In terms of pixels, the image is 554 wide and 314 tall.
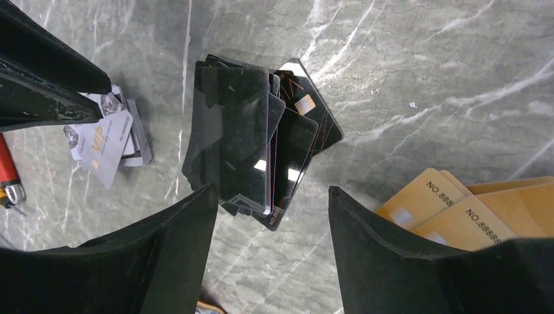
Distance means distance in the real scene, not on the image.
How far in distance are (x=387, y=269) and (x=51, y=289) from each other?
6.7 cm

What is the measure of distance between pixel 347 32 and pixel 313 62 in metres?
0.02

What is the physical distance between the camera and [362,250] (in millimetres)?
86

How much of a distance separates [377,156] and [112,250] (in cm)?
12.7

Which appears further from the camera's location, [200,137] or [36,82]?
[200,137]

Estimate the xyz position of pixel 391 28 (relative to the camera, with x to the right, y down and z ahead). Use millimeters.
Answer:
(52, -61, 135)

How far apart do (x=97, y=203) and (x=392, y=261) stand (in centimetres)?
33.4

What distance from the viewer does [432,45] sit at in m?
0.13

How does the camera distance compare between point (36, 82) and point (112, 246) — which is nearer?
point (112, 246)

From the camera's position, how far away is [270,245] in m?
0.20

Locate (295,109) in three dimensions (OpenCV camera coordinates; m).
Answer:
(0.008, -0.027, 0.166)

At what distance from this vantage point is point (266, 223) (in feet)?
0.65

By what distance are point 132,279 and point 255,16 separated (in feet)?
0.50

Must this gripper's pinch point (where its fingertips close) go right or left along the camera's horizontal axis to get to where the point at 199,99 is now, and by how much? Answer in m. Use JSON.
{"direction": "left", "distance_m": 0.047}

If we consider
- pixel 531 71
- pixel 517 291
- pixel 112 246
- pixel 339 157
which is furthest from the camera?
pixel 339 157

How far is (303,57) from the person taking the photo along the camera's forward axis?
15.9cm

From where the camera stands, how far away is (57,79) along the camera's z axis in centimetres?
16.2

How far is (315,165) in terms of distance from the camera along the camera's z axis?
0.557ft

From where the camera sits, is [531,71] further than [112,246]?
Yes

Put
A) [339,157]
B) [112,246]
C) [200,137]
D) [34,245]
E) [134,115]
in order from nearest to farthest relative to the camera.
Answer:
1. [112,246]
2. [339,157]
3. [200,137]
4. [134,115]
5. [34,245]

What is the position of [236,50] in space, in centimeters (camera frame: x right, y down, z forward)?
(-2.9, -6.6, 17.8)

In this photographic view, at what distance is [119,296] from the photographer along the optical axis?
0.06m

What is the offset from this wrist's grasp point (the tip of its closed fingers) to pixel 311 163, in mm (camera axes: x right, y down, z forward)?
(23, -14, 22)

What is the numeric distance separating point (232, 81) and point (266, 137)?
0.123ft

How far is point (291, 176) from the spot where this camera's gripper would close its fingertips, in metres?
0.03

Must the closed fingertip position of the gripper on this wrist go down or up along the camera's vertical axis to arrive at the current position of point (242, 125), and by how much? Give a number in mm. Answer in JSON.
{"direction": "up", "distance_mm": 36}

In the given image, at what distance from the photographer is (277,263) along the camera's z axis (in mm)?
201
